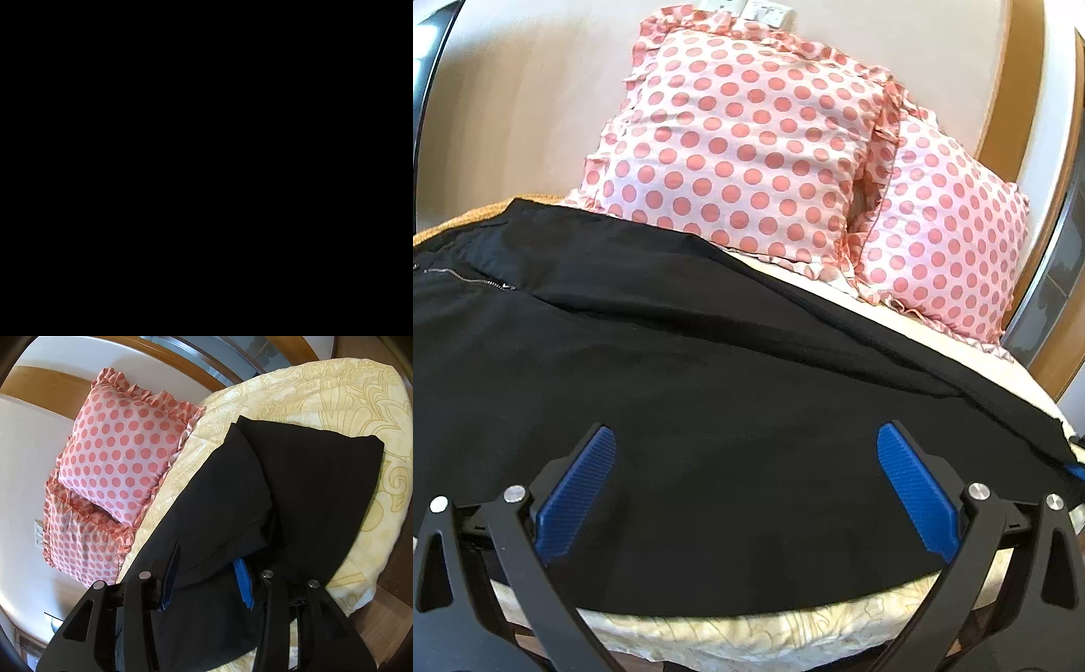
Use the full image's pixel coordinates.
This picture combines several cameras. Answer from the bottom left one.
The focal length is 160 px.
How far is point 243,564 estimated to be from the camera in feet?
0.313

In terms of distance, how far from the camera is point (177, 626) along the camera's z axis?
0.464ft

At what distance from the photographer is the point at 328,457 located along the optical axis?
8.8 cm

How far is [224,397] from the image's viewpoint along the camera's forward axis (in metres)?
0.285

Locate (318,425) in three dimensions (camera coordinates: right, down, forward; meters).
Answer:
(0.099, -0.068, 0.101)

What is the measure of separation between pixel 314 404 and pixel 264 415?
72 millimetres

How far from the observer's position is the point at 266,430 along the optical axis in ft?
0.486

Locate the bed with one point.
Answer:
(322, 383)

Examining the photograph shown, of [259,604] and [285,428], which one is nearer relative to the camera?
[259,604]

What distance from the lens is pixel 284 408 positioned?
0.467 feet

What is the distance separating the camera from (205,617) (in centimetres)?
12.3

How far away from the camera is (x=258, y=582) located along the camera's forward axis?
0.241 ft

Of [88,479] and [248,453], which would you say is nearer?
[248,453]

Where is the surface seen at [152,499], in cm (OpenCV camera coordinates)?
(-14.9, -1.3, 42.9)

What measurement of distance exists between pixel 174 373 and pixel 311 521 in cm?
67.9

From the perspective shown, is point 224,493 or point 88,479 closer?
point 224,493

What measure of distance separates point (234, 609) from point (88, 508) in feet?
2.101

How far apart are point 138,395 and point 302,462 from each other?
20.65 inches
